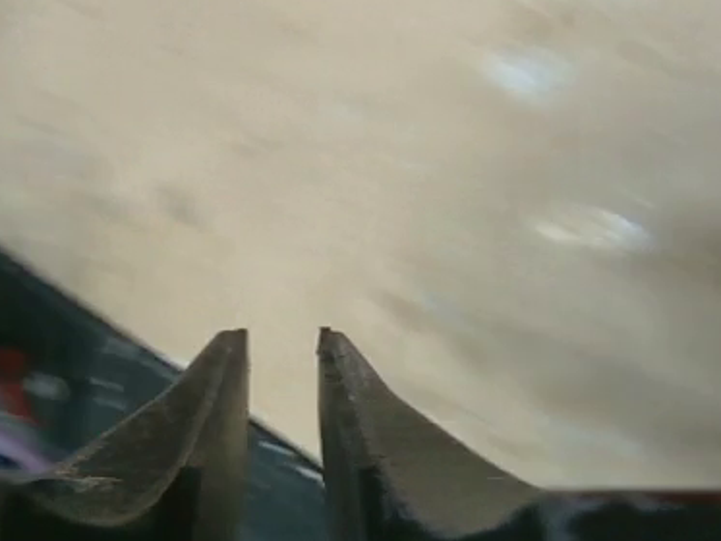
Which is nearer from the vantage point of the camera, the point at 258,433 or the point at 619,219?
the point at 619,219

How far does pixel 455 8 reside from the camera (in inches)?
8.23

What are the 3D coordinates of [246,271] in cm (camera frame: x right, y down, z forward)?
(-4.4, 0.0, 28.8)

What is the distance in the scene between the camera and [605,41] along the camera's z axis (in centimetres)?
18.3

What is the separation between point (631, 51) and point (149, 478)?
5.94 inches

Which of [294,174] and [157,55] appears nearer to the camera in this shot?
[294,174]

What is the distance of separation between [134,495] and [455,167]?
16.3cm

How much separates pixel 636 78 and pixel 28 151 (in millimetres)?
335

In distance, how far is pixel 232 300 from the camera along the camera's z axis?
296 mm

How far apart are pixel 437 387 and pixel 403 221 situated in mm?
51

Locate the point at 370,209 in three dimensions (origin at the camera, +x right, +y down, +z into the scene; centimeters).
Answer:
(0.2, -1.9, 24.1)

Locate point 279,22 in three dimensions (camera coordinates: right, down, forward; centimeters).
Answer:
(-2.8, -8.5, 25.6)

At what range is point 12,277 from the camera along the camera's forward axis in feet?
1.41

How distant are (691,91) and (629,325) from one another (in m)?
0.06

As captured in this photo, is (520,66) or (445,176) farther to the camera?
(445,176)

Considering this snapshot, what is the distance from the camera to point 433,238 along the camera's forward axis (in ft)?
0.74

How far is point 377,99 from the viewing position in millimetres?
232

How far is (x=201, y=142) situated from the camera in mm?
295

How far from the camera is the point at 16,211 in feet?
1.40

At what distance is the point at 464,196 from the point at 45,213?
0.27m

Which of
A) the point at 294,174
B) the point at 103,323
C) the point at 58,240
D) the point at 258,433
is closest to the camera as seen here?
the point at 294,174

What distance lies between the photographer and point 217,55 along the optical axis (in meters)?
0.28

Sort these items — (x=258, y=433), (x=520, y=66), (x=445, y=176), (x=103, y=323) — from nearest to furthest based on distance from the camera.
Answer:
(x=520, y=66) < (x=445, y=176) < (x=258, y=433) < (x=103, y=323)
